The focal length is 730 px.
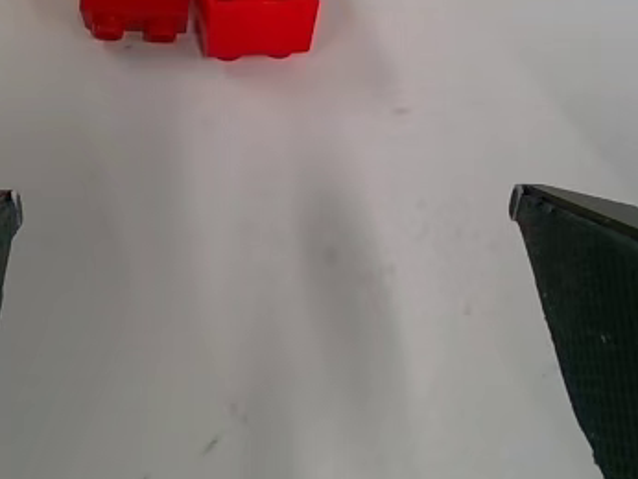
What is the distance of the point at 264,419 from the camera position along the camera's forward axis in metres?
0.15

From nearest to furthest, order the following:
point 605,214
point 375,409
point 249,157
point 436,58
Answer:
point 605,214 < point 375,409 < point 249,157 < point 436,58

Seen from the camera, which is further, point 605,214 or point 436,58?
point 436,58

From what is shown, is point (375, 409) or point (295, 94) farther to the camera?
point (295, 94)

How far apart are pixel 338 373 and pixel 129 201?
6.5 centimetres

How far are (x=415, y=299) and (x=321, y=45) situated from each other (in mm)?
93

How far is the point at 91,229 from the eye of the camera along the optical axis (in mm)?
170

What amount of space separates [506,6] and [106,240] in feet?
0.54

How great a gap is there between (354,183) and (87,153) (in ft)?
0.23

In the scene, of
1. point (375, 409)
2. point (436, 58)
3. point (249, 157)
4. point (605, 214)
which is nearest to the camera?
point (605, 214)

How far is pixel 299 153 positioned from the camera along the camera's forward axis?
19.7 centimetres

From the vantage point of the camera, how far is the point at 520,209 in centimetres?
10.6

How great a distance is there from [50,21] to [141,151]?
6.1cm

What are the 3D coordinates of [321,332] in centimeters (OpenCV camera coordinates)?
(0.0, 2.0, 16.6)

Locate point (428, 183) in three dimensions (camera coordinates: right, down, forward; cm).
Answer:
(2.9, -1.5, 19.8)

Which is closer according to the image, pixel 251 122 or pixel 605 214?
pixel 605 214

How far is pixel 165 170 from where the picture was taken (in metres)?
0.18

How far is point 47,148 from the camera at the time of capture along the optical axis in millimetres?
181

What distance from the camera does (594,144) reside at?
21.6 centimetres

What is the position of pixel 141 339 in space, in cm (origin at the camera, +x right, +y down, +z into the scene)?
(-3.8, 2.1, 15.7)

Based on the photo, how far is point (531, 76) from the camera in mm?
231

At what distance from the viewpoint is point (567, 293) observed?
0.09 meters

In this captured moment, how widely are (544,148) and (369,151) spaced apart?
51 millimetres
